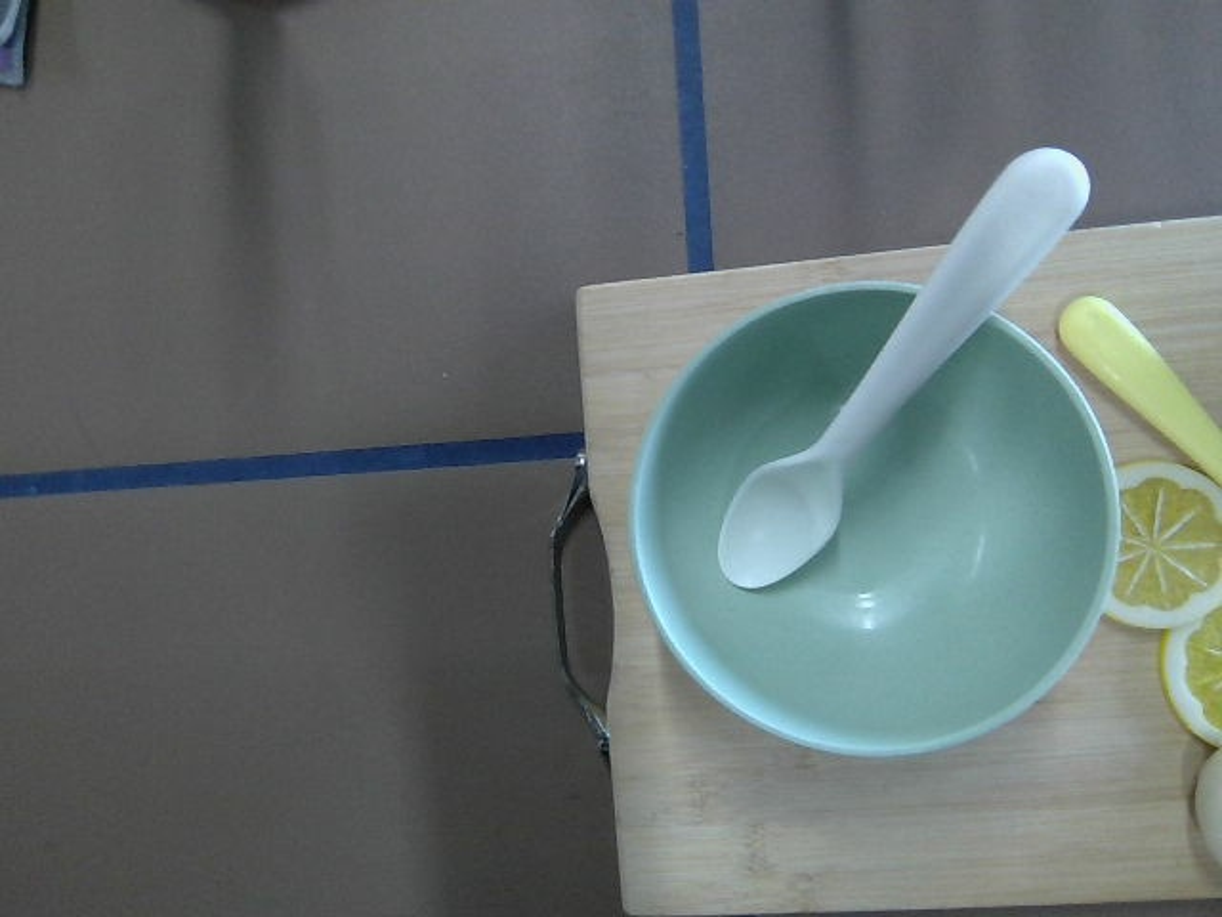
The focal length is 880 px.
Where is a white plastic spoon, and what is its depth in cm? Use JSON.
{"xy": [783, 516], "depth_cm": 29.3}
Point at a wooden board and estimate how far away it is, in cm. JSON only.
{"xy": [1062, 807], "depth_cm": 31.5}
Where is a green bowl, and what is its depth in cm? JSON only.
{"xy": [948, 602], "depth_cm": 28.7}
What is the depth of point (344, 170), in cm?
36.4
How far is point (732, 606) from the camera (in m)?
0.297
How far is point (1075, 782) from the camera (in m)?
0.315
